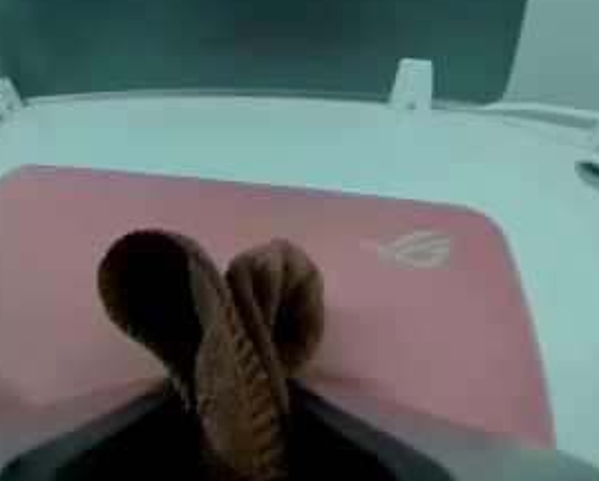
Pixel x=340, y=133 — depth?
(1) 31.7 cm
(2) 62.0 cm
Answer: (1)
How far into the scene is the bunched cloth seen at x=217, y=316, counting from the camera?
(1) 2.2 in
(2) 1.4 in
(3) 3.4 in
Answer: (3)
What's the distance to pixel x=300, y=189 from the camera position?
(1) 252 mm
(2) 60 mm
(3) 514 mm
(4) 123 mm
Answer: (1)
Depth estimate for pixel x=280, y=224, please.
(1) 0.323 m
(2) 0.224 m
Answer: (2)
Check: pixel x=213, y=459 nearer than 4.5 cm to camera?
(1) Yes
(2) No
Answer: (2)
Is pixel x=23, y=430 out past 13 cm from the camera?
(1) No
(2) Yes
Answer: (1)
